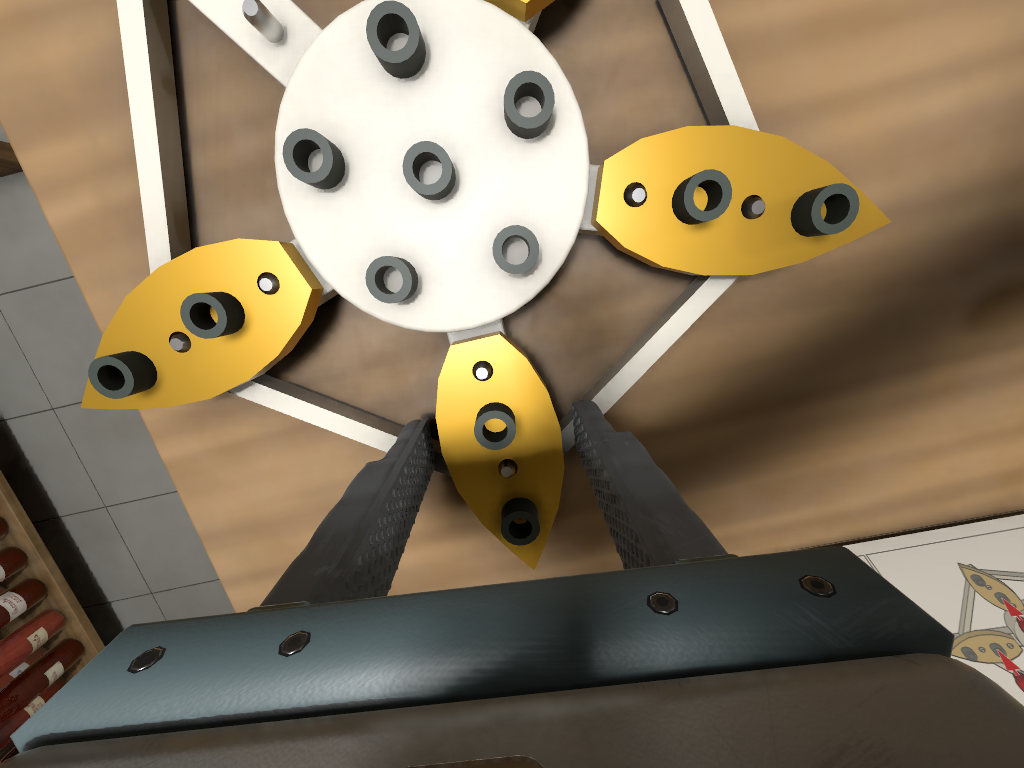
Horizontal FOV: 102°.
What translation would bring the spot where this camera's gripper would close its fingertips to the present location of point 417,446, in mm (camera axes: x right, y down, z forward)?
(-36, 3, -29)

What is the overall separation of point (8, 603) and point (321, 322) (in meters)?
1.519

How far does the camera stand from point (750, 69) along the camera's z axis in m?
0.184

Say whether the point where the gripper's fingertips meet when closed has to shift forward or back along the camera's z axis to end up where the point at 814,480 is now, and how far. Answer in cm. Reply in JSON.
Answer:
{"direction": "forward", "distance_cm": 2.9}

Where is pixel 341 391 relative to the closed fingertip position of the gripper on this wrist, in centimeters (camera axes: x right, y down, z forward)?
(-8.5, -2.0, 1.2)

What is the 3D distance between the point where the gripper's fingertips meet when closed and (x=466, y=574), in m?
0.101

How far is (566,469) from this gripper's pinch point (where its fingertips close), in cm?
4.9

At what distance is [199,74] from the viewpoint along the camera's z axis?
182 mm

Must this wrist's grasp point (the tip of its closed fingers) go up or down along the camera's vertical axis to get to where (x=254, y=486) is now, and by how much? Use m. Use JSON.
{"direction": "down", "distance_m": 0.033}

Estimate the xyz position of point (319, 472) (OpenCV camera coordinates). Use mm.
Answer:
(-106, 49, 231)

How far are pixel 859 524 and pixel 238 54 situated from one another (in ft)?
1.296

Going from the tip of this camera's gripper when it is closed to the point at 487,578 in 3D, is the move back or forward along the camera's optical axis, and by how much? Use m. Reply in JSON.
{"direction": "forward", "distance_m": 0.043}

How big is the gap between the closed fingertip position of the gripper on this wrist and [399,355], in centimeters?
6.6

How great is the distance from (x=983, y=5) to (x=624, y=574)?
0.287 m

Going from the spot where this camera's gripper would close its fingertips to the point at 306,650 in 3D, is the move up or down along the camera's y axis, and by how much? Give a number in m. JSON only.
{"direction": "down", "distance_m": 0.017}

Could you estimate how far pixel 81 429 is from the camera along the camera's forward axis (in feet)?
3.699

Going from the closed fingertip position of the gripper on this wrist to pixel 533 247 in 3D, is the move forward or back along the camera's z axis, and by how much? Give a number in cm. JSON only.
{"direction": "back", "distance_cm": 4.7}

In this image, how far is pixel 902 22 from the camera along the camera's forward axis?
0.591ft

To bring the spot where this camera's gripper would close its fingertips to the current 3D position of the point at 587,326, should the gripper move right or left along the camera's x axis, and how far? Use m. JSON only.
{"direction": "right", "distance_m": 0.043}

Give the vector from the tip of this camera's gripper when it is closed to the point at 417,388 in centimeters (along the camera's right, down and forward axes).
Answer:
(-4.5, -2.2, 1.3)
